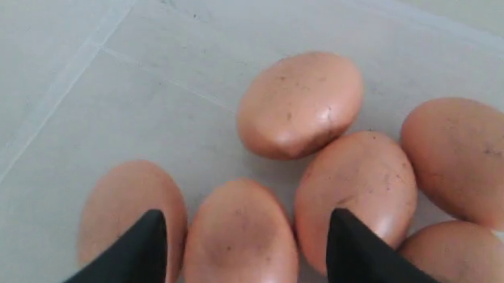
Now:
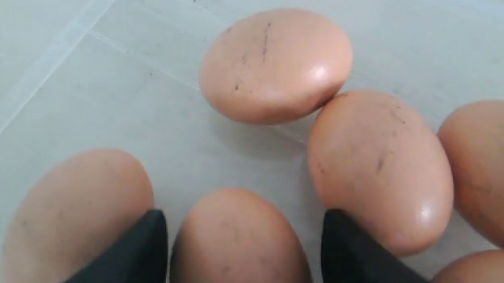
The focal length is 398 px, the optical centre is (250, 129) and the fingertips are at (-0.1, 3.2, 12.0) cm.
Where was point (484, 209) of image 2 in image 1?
[441, 191]
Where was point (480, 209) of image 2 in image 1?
[438, 191]
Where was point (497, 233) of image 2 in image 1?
[453, 208]
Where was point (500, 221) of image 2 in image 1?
[453, 200]
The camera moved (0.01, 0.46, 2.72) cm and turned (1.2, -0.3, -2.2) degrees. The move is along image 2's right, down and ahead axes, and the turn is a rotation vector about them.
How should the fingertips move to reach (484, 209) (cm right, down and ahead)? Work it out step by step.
Same point in image 1: (441, 191)
Lens distortion: small
With the camera's turn undone = (441, 191) rotated by (-1.2, 0.3, 2.2) degrees = (442, 207)
Shift in x = 442 − 484 = -42 px
Pixels from centre = 442 − 250 = 192 px
Depth = (focal length × move right − pixels from centre × move ahead) / shift = (398 × 0.01 − 192 × 2.72) / (-42) = (3.98 − 522.24) / (-42) = -518.26 / (-42) = 12.3 cm
Right of the camera = (x − centre x) × depth / focal length = (484 − 250) × 12.3 / 398 = 7.2 cm
Down from the camera = (y − centre y) × depth / focal length = (209 − 129) × 12.3 / 398 = 2.5 cm
From the fingertips = (right, down, depth) − fingertips = (7.2, 2.5, 12.3) − (-0.1, 3.2, 12.0) = (7.3, -0.7, 0.3) cm
Would closing now pinch that exact spot? no
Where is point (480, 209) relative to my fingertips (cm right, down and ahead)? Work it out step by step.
Same point in image 1: (438, 191)
Lens distortion: small
With the camera's turn undone = (438, 191) rotated by (-1.2, 0.3, 2.2) degrees = (439, 207)
Shift in x = 439 − 480 = -41 px
Pixels from centre = 439 − 250 = 189 px
Depth = (focal length × move right − pixels from centre × move ahead) / shift = (398 × 0.01 − 189 × 2.72) / (-41) = (3.98 − 514.08) / (-41) = -510.1 / (-41) = 12.4 cm
Right of the camera = (x − centre x) × depth / focal length = (480 − 250) × 12.4 / 398 = 7.2 cm
Down from the camera = (y − centre y) × depth / focal length = (209 − 129) × 12.4 / 398 = 2.5 cm
From the fingertips = (right, down, depth) − fingertips = (7.2, 2.5, 12.4) − (-0.1, 3.2, 12.0) = (7.3, -0.7, 0.4) cm
Would closing now pinch that exact spot? no
